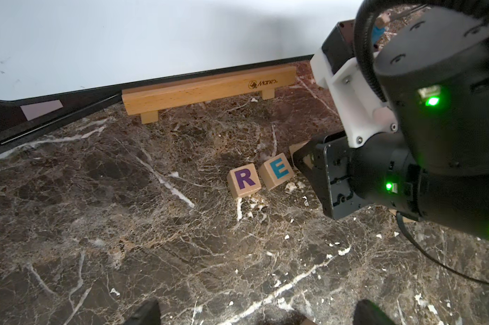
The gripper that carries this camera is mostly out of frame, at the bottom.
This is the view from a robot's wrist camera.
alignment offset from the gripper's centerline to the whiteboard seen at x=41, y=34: left: 16.4 centimetres; up: 9.8 centimetres
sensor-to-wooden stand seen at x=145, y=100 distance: 23.1 centimetres
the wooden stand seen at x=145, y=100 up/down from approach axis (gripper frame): up: 4.6 centimetres
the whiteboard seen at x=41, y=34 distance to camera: 18.4 centimetres
